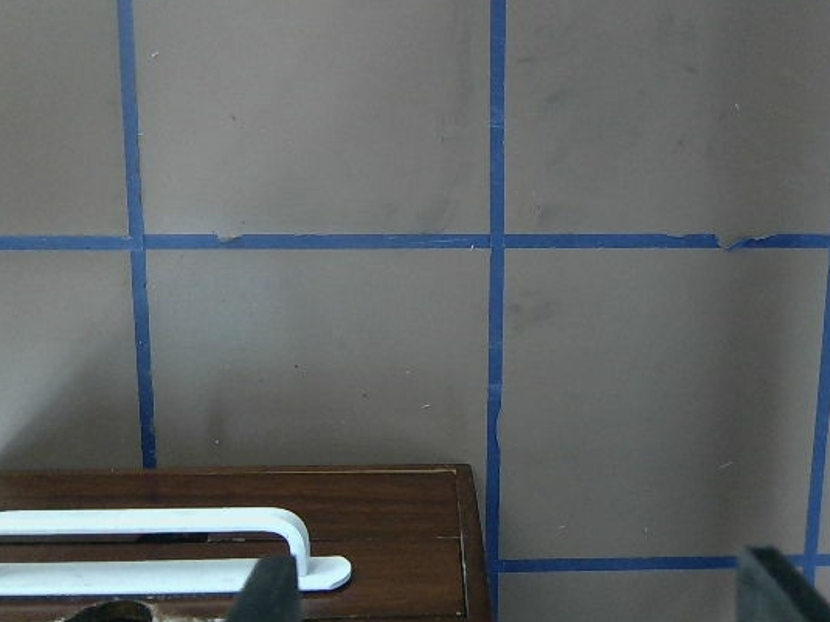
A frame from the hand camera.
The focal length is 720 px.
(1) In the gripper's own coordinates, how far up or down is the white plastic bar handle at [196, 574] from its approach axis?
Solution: 4 inches down
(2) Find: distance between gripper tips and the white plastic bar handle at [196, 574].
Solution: about 10 inches
